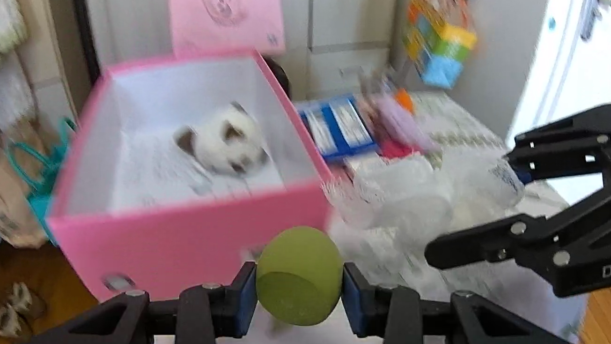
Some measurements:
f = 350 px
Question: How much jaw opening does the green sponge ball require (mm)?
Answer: 33

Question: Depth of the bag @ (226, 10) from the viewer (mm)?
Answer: 868

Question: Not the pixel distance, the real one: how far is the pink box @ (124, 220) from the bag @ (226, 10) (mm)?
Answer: 844

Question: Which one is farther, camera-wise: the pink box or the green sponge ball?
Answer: pink box

